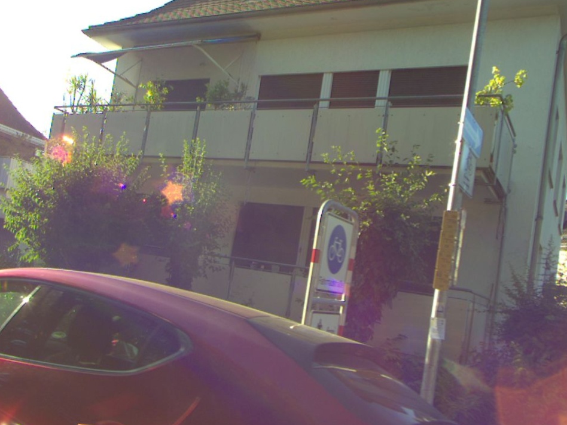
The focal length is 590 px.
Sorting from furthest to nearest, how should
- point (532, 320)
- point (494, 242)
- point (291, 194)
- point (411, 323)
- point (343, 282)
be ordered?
point (291, 194)
point (494, 242)
point (411, 323)
point (532, 320)
point (343, 282)

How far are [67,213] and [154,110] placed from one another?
10.3ft

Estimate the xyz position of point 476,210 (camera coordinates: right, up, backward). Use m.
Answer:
(3.38, 0.01, -10.80)

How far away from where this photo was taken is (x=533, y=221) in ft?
34.1

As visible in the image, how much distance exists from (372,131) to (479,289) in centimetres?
334

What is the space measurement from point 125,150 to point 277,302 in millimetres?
3735

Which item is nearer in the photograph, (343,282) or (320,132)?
(343,282)

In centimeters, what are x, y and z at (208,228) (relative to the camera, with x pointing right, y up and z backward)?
(-124, -25, -959)

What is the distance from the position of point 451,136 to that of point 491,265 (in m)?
2.70

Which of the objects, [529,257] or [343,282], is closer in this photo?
[343,282]

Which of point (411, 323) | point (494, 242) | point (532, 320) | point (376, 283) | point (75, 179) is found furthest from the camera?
point (494, 242)

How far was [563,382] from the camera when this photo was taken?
23.2ft

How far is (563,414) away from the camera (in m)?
6.68

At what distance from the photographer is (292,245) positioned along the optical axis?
12258 mm

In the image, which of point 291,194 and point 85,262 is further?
point 291,194

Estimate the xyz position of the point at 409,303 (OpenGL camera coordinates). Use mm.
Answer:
(1870, -1317, -8976)

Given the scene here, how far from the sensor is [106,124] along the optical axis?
12.1 meters

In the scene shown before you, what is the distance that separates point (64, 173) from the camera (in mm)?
9678

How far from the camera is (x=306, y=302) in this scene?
9.66 m

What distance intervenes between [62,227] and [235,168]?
3.26 m

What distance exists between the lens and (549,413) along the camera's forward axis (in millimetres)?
6702

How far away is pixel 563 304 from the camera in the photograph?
7.61 m

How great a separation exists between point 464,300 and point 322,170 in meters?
3.02
